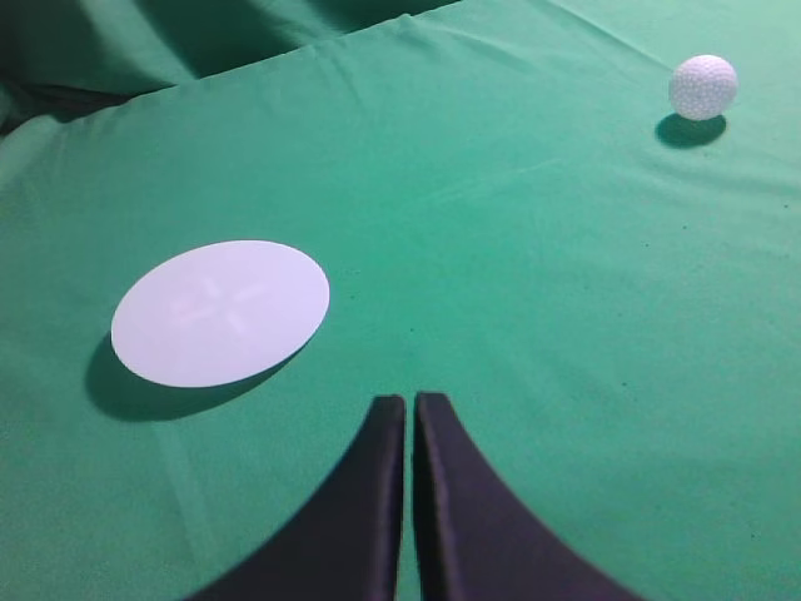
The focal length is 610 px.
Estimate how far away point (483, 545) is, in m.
0.07
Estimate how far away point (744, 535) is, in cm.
20.7
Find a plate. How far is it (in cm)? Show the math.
Location: (220, 313)
Edge pixels: (114, 349), (327, 278)
Apparent span = √((327 − 114)² + (349 − 278)²) = 225 px
Physical span ≈ 11.7 cm
Distance = focal length × physical span / apparent span = 610 × 11.7 / 225 = 31.7 cm
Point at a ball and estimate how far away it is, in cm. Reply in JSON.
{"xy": [704, 87], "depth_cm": 38.2}
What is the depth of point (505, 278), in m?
0.33
